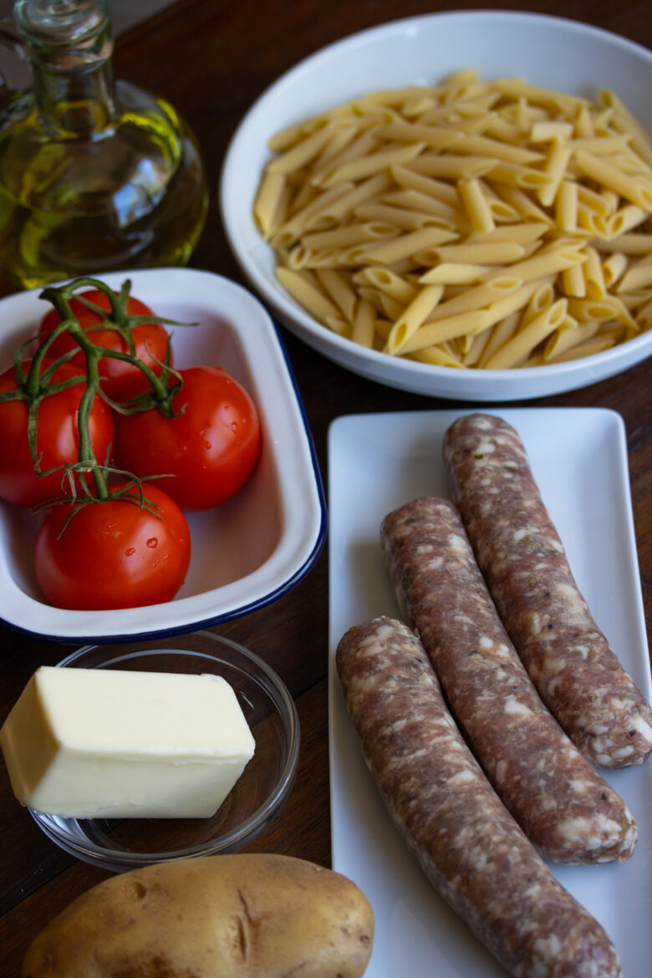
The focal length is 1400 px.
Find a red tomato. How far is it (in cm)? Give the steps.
Position in the image: (113, 553)
Edges: (34, 565), (189, 540)
Span in pixels = √((189 - 34)² + (565 - 540)²) = 157 px
Actual span ≈ 5.9 cm
Depth = focal length × actual span / span in pixels = 1400 × 5.9 / 157 = 52.6 cm
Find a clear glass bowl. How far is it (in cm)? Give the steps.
Position in the image: (244, 793)
Edges: (121, 869), (258, 658)
Span in pixels = √((258 - 121)² + (869 - 658)²) = 252 px
Actual span ≈ 9.4 cm
Depth = focal length × actual span / span in pixels = 1400 × 9.4 / 252 = 52.2 cm
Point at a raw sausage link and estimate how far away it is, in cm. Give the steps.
Position in the image: (497, 690)
Edges: (395, 511), (594, 861)
Span in pixels = √((594 - 395)² + (861 - 511)²) = 403 px
Actual span ≈ 14.9 cm
Depth = focal length × actual span / span in pixels = 1400 × 14.9 / 403 = 51.8 cm
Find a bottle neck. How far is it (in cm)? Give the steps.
Position in the image: (74, 99)
Edges: (34, 98), (115, 102)
Span in pixels = √((115 - 34)² + (102 - 98)²) = 81 px
Actual span ≈ 3.7 cm
Depth = focal length × actual span / span in pixels = 1400 × 3.7 / 81 = 64.0 cm
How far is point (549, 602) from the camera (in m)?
0.546
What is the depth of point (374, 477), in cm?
62.6
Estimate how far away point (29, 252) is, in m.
0.652
